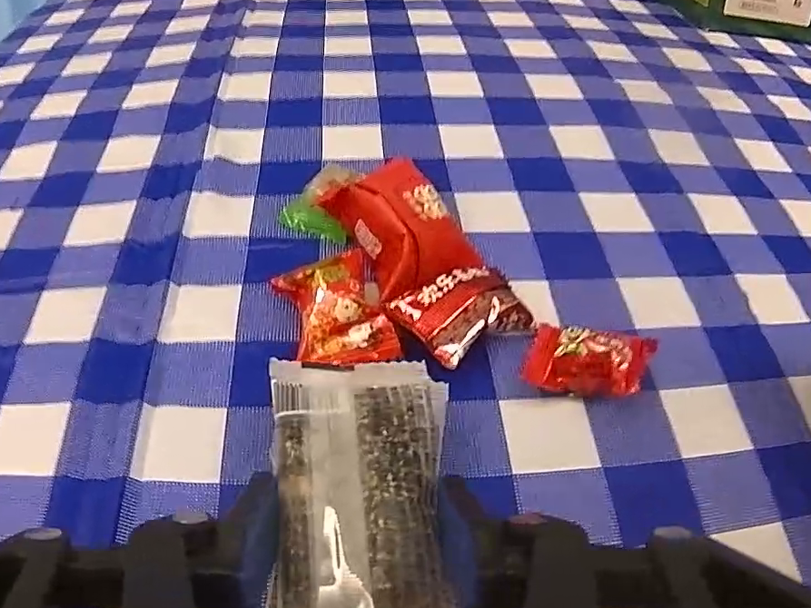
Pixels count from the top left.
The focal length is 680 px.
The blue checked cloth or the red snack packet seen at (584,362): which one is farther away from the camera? The blue checked cloth.
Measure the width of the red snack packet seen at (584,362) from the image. 0.020 metres.
